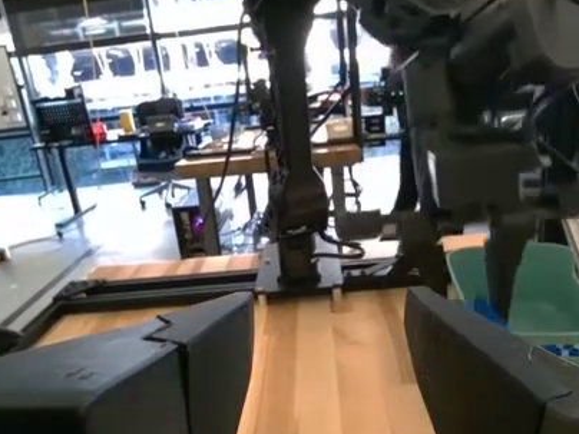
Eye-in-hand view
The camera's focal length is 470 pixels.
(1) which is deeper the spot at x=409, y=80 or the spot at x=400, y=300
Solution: spot at x=400, y=300
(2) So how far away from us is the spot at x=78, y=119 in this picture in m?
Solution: 3.93
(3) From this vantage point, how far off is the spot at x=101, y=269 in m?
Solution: 0.83
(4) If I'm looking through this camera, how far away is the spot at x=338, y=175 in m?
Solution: 1.99
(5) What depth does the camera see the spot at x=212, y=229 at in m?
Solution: 2.07
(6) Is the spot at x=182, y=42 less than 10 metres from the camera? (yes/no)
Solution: Yes
